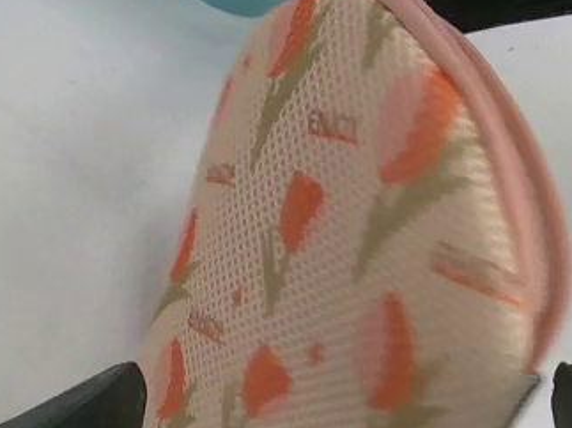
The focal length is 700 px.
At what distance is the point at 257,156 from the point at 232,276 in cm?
3.8

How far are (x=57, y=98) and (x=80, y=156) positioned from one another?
0.037 metres

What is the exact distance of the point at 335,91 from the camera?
18.1cm

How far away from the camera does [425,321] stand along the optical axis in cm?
14.6

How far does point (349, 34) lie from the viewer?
7.09 inches

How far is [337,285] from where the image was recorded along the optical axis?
0.567 feet

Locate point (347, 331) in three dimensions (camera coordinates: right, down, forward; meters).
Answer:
(0.015, 0.029, 0.167)

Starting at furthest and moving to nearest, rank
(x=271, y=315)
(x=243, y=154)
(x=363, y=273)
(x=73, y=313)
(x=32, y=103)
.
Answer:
1. (x=32, y=103)
2. (x=73, y=313)
3. (x=243, y=154)
4. (x=271, y=315)
5. (x=363, y=273)

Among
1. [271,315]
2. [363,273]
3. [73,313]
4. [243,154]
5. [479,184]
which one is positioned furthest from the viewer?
[73,313]

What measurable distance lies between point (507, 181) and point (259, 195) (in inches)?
3.47

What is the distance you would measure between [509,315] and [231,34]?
358mm

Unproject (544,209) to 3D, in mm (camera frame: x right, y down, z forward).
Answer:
(52, -1, 138)

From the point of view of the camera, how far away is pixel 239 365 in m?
0.208

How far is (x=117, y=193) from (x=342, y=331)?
256mm

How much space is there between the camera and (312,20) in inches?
7.79

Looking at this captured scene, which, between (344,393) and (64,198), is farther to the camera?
(64,198)

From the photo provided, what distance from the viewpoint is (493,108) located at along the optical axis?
0.145 meters

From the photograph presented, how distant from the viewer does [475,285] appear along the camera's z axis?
0.137 metres

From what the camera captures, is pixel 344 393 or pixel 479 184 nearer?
pixel 479 184

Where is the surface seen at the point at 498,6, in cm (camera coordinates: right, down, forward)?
(5.4, -5.3, 17.9)

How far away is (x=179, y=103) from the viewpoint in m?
0.429

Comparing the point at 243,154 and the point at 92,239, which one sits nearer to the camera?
the point at 243,154

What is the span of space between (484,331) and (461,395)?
0.59 inches
